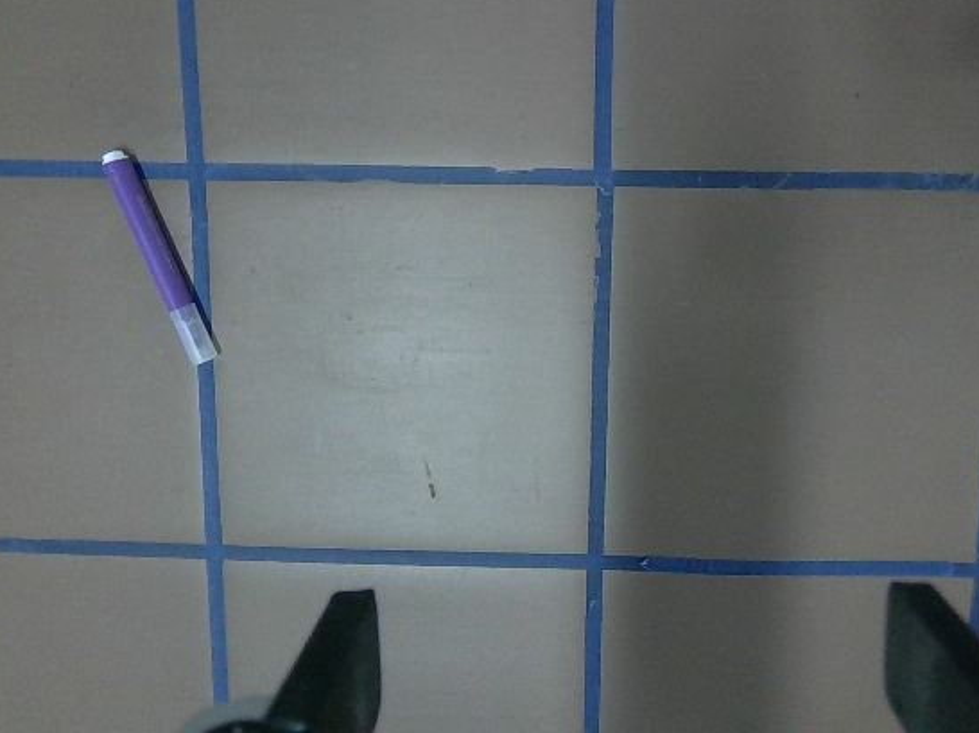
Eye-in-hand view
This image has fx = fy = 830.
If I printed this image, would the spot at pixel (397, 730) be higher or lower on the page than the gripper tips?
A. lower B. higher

A

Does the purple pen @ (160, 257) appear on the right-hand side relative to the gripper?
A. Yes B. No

B

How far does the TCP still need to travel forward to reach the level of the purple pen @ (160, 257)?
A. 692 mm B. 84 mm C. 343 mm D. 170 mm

C

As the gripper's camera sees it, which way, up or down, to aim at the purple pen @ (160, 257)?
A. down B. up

B

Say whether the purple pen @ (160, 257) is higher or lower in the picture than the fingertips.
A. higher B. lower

A

